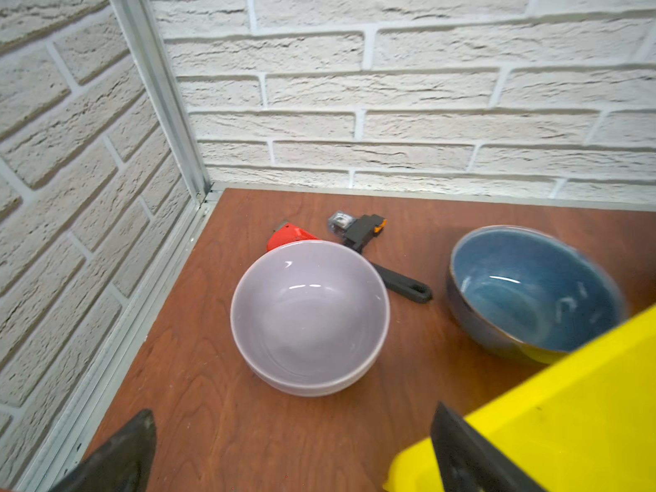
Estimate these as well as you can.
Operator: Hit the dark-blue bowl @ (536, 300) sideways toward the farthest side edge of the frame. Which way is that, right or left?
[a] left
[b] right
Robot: a
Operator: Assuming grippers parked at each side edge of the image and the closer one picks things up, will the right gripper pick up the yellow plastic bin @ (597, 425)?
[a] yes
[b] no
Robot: a
